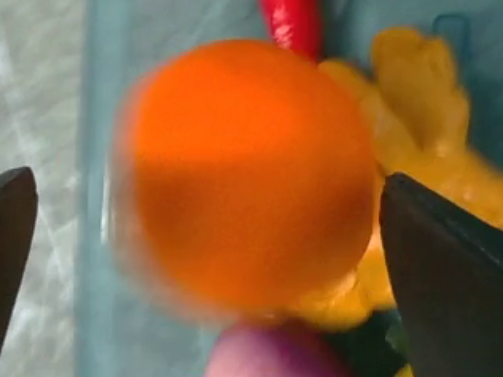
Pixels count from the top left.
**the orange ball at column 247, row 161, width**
roughly 6.1 cm

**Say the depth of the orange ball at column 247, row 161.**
roughly 14.0 cm

